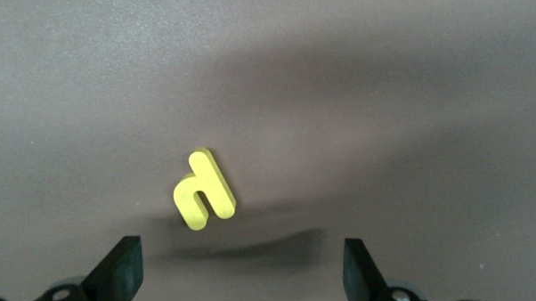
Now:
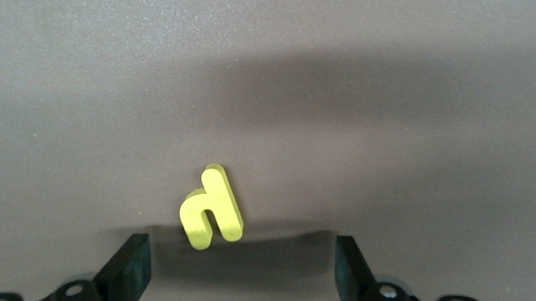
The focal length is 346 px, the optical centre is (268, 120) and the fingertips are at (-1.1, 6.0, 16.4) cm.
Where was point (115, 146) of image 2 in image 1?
[106, 143]
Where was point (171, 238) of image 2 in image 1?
[169, 223]
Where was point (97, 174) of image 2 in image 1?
[94, 171]
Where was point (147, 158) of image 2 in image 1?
[138, 150]
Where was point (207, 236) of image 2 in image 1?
[203, 216]
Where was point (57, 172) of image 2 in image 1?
[56, 174]
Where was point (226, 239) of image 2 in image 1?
[221, 217]
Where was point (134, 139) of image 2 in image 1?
[124, 134]
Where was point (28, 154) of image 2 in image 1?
[28, 161]
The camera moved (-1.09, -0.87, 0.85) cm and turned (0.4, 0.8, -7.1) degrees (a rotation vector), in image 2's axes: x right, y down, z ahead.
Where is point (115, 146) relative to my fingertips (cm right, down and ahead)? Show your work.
In image 1: (106, 143)
Lens distortion: small
Without the rotation = (106, 143) rotated by (-0.4, -0.8, 7.1) degrees = (98, 125)
Shift in y = 125 - 146 = -21 px
Pixels from centre = 125 - 120 = 5 px
Depth = (focal length * move down - pixels from centre * move ahead) / shift = (346 * (-0.87) - 5 * 0.85) / (-21) = (-301.02 - 4.25) / (-21) = -305.27 / (-21) = 14.5 cm
Right of the camera = (x - centre x) * depth / focal length = (115 - 268) * 14.5 / 346 = -6.4 cm
Down from the camera = (y - centre y) * depth / focal length = (146 - 120) * 14.5 / 346 = 1.1 cm
From the fingertips = (right, down, depth) - fingertips = (-6.4, 1.1, 14.5) - (-1.1, 6.0, 16.4) = (-5.3, -4.9, -1.9) cm
Between the fingers? no
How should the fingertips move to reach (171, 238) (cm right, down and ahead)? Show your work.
In image 1: (169, 223)
Lens distortion: small
Without the rotation = (169, 223) rotated by (-0.4, -0.8, 7.1) degrees = (151, 213)
Shift in y = 213 - 238 = -25 px
Pixels from centre = 213 - 120 = 93 px
Depth = (focal length * move down - pixels from centre * move ahead) / shift = (346 * (-0.87) - 93 * 0.85) / (-25) = (-301.02 - 79.05) / (-25) = -380.07 / (-25) = 15.2 cm
Right of the camera = (x - centre x) * depth / focal length = (171 - 268) * 15.2 / 346 = -4.3 cm
Down from the camera = (y - centre y) * depth / focal length = (238 - 120) * 15.2 / 346 = 5.2 cm
From the fingertips = (right, down, depth) - fingertips = (-4.3, 5.2, 15.2) - (-1.1, 6.0, 16.4) = (-3.2, -0.8, -1.2) cm
Between the fingers? maybe
